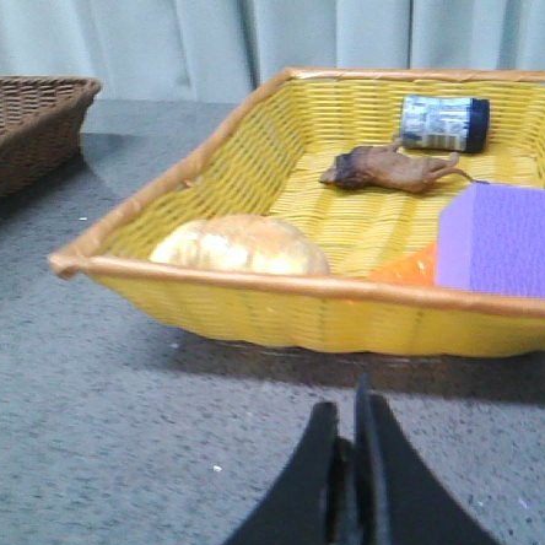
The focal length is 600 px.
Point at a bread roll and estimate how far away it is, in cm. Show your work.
Location: (239, 246)
Edges: (162, 239), (317, 247)
Apparent size = sqrt((317 - 162)^2 + (247 - 239)^2) = 155 px
Actual size: about 8.6 cm
Depth = focal length * actual size / apparent size = 600 * 8.6 / 155 = 33.3 cm
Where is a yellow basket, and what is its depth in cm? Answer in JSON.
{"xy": [356, 313], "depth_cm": 28.0}
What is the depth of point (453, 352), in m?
0.309
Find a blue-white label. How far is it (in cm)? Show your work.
Location: (444, 123)
Edges: (402, 120), (469, 125)
Apparent size = sqrt((469 - 402)^2 + (125 - 120)^2) = 67 px
Actual size: about 6.0 cm
Depth = focal length * actual size / apparent size = 600 * 6.0 / 67 = 53.7 cm
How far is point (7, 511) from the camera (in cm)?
25.9
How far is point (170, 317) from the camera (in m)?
0.323
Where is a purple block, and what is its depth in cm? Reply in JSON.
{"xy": [518, 239], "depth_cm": 28.4}
